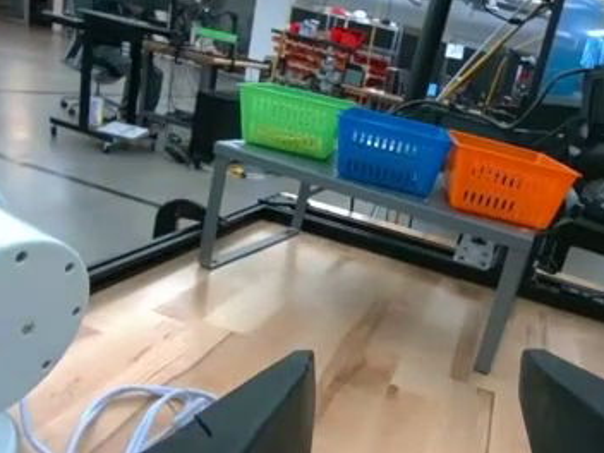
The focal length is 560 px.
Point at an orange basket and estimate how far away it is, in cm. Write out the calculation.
Location: (510, 182)
Opposite edges: (448, 168), (565, 197)
Size in the image = sqrt((565 - 448)^2 + (197 - 168)^2) = 121 px
True size ≈ 10.7 cm
Depth = focal length * true size / size in the image = 560 * 10.7 / 121 = 49.5 cm
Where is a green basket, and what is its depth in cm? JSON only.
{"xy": [289, 115], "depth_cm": 56.4}
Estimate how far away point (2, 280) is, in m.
0.217
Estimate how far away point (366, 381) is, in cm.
46.0
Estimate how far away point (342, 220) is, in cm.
82.3
